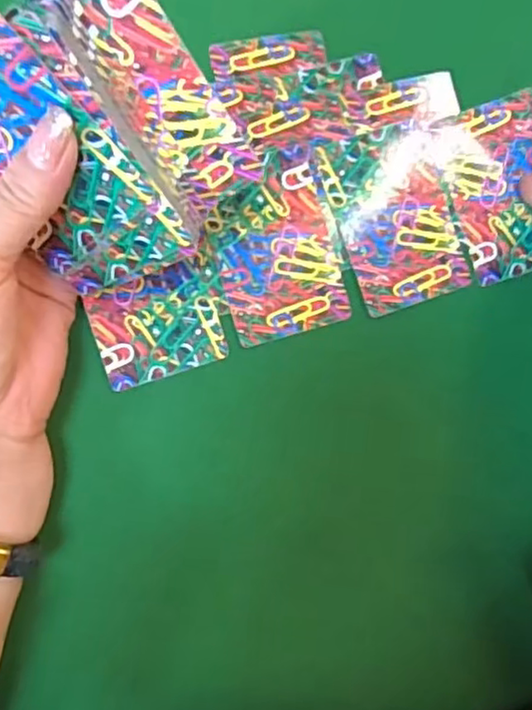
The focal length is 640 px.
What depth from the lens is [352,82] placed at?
336 millimetres

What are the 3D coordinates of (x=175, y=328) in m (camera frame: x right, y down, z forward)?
(-0.043, -0.011, 0.298)

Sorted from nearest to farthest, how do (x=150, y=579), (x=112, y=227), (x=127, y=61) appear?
(x=127, y=61)
(x=112, y=227)
(x=150, y=579)

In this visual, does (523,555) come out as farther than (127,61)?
Yes

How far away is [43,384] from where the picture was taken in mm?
244

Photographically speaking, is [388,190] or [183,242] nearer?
[183,242]

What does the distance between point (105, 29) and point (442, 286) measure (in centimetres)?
19.2

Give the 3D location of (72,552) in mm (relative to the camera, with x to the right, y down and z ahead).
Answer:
(-87, 88, 270)

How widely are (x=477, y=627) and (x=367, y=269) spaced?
0.183m

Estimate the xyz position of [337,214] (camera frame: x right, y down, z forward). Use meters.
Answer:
(0.034, -0.066, 0.322)

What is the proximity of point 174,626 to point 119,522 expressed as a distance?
5.3 cm

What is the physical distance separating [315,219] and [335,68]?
78 mm

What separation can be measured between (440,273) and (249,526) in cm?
15.6

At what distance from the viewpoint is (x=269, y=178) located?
0.317 m

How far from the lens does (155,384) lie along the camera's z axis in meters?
0.292

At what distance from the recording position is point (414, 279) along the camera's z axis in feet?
1.059

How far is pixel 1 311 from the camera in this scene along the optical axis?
0.705 ft

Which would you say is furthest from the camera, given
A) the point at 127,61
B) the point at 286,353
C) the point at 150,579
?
the point at 286,353

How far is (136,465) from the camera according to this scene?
0.285 meters

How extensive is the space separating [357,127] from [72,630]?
273 mm

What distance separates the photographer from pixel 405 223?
1.071ft

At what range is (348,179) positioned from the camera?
1.067ft

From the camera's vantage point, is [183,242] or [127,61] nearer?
[127,61]
